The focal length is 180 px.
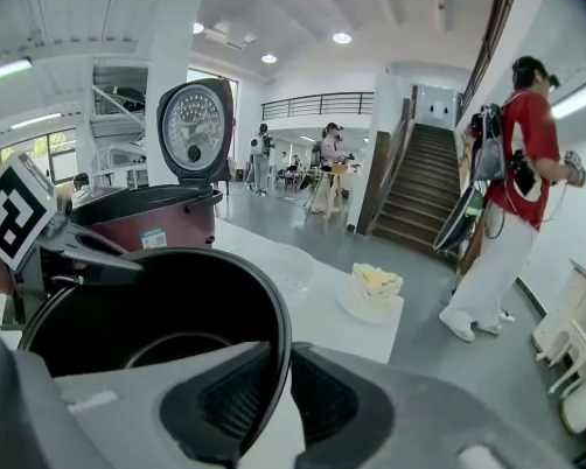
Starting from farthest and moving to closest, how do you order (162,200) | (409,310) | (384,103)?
(384,103) > (409,310) > (162,200)

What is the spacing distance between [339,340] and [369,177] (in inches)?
83.23

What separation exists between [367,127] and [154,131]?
551.4 cm

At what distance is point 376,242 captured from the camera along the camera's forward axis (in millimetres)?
2076

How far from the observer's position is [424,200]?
7.827 feet

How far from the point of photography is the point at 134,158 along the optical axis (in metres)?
1.223

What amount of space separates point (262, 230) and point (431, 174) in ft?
10.241

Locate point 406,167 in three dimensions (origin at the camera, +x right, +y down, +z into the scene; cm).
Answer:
(213.2, -129.1, 295.1)

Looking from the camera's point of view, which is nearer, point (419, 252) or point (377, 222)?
point (419, 252)

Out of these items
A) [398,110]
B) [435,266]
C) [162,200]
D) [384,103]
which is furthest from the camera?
[398,110]

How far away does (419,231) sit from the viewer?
2.080 m

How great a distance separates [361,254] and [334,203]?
34.32 inches

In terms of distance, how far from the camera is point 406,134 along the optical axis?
128.04 inches

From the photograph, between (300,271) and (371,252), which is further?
(371,252)

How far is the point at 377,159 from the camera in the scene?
1907 millimetres

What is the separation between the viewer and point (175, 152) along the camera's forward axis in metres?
0.438

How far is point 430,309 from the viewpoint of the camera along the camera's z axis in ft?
3.385

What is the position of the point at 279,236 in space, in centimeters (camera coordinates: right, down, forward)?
(-15.4, 1.9, 202.1)

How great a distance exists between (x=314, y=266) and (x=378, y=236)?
81.69 inches

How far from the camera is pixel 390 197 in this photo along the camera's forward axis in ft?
8.408

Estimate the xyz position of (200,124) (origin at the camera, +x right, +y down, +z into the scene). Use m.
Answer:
(-0.237, -0.297, 0.392)

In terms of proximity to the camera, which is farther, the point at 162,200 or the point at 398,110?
the point at 398,110

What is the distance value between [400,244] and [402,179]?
1.391 m
